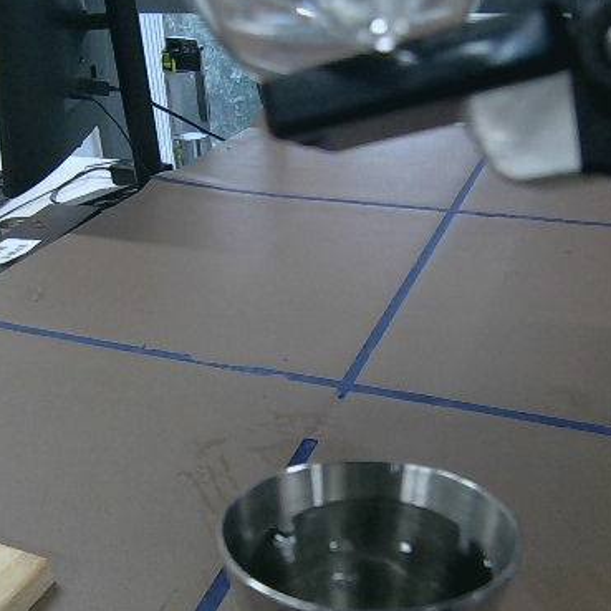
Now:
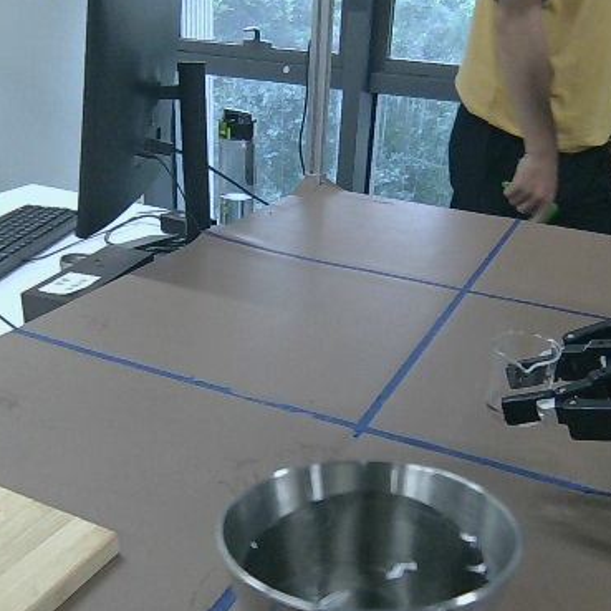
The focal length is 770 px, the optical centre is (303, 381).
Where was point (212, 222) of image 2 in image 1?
[166, 166]
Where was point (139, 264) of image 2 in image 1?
[84, 221]
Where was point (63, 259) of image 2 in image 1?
[1, 224]
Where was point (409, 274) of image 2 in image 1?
[389, 199]
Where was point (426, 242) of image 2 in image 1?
[404, 162]
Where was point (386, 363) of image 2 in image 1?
[371, 305]
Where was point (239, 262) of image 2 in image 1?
[196, 207]
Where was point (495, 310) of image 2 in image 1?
[491, 230]
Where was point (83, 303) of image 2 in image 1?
[16, 272]
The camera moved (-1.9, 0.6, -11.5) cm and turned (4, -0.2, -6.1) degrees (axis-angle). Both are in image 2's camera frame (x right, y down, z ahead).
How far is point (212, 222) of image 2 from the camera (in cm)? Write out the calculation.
In image 1: (166, 166)
Lens distortion: small
Without the rotation = (166, 166) rotated by (-4, 0.2, 6.1) degrees = (191, 210)
Parallax in x = 191 - 212 = -21 px
Pixels from centre = 191 - 303 = -112 px
Depth = (focal length × move right - pixels from centre × move ahead) / parallax = (770 × (-1.9) - (-112) × (-11.5)) / (-21) = (-1463 - 1288) / (-21) = -2751 / (-21) = 131.0 cm
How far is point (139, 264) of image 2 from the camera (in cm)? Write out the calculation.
In image 1: (84, 221)
Lens distortion: small
Without the rotation = (84, 221) rotated by (-4, 0.2, 6.1) degrees = (105, 255)
Parallax in x = 105 - 139 = -34 px
Pixels from centre = 105 - 303 = -198 px
Depth = (focal length × move right - pixels from centre × move ahead) / parallax = (770 × (-1.9) - (-198) × (-11.5)) / (-34) = (-1463 - 2277) / (-34) = -3740 / (-34) = 110.0 cm
